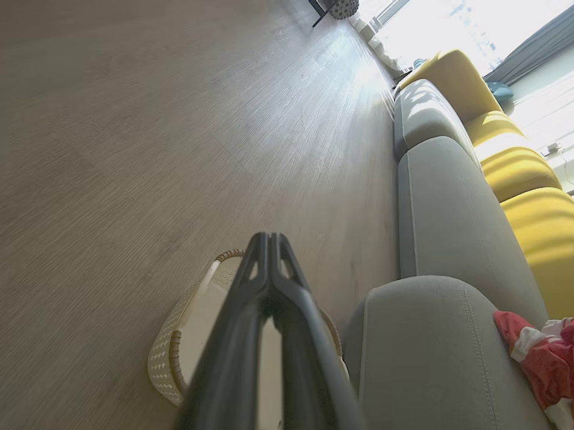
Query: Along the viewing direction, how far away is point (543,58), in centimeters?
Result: 315.2 centimeters
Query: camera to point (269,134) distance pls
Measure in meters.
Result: 1.008 meters
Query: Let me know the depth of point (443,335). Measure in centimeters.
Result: 55.8 centimeters
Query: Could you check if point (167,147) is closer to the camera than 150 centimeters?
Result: yes
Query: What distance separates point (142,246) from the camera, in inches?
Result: 20.7 inches
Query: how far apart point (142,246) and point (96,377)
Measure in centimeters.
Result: 21.4 centimeters
